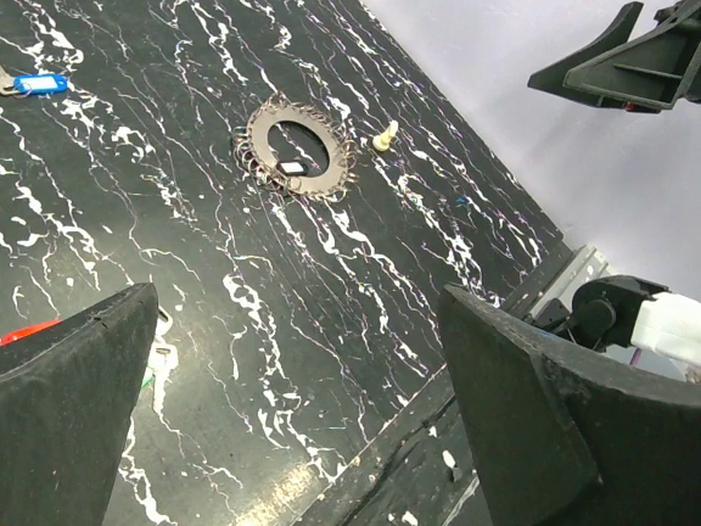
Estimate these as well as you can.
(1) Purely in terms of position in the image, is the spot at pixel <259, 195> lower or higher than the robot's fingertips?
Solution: higher
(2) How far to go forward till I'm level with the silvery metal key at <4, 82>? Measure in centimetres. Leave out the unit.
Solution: 32.2
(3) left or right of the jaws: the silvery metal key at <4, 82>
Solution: left
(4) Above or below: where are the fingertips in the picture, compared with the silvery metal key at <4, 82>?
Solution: below
